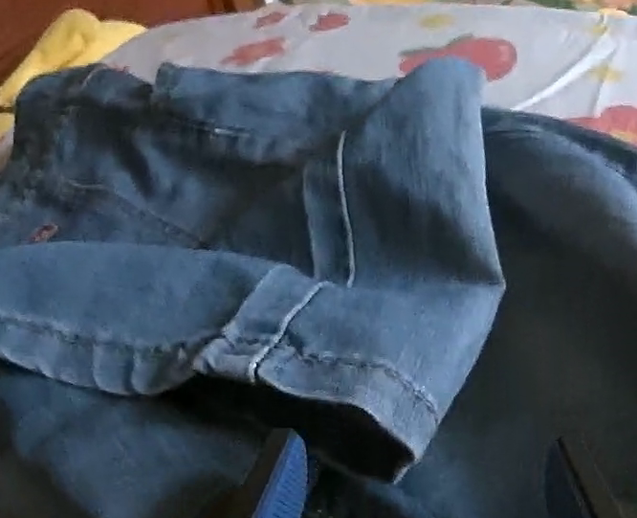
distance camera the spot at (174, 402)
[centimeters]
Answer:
14.8 centimeters.
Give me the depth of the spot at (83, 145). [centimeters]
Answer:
33.4 centimeters.
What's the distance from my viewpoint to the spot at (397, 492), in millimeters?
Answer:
137 millimeters.
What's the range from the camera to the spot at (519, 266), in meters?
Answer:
0.197 meters.
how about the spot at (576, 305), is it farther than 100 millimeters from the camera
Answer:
Yes.
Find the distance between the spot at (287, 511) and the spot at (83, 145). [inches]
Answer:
11.6 inches.
